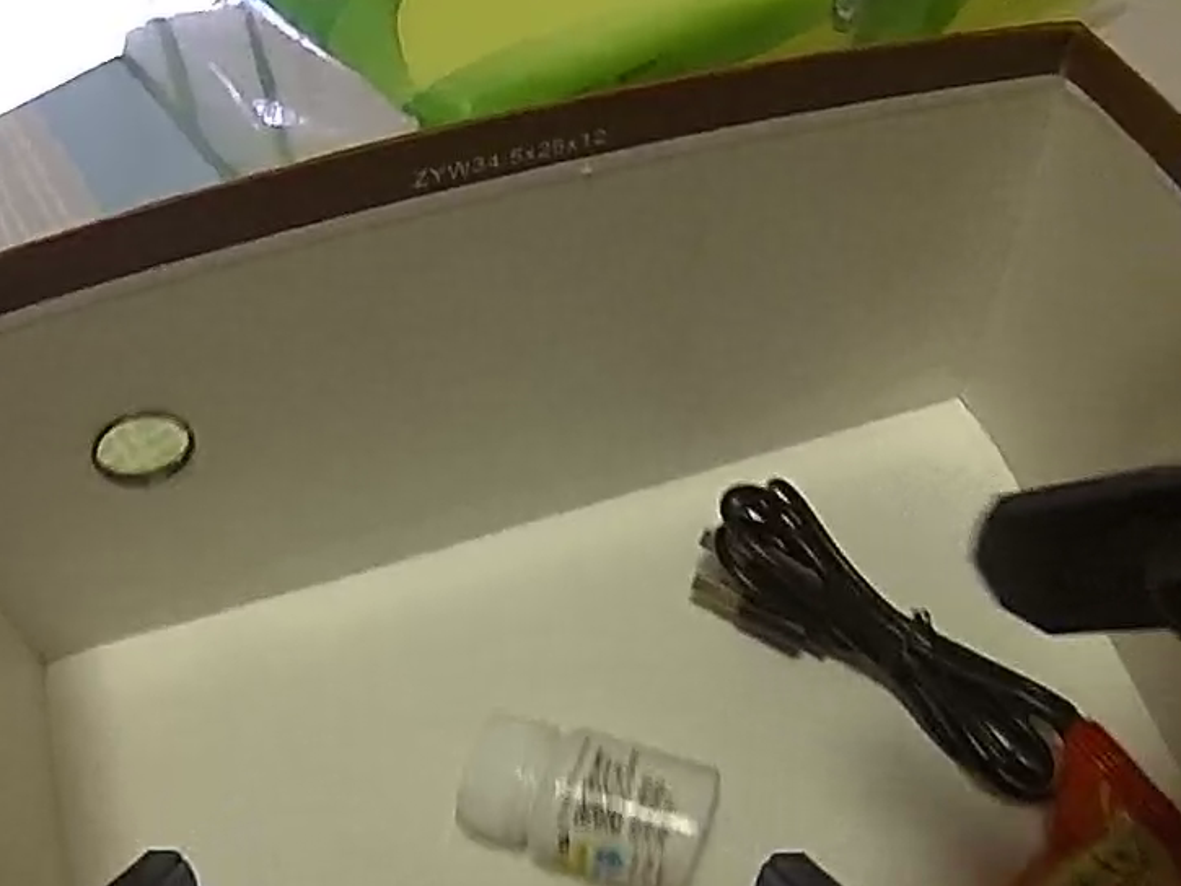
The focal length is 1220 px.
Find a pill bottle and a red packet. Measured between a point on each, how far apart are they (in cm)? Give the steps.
Pill bottle: at (592, 813), depth ≈ 22.4 cm
Red packet: at (1126, 870), depth ≈ 20.4 cm
Gap in the image plane ≈ 10.2 cm
Depth gap = 22.4 - 20.4 = 2.0 cm
Total distance = sqrt(gap in the image plane^2 + depth gap^2) = sqrt(10.2^2 + 2.0^2) = 10.4 cm
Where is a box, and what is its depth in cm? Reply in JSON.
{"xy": [507, 153], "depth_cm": 19.7}
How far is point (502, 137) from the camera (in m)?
0.196
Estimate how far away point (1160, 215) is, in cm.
19.8
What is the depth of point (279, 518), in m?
0.255
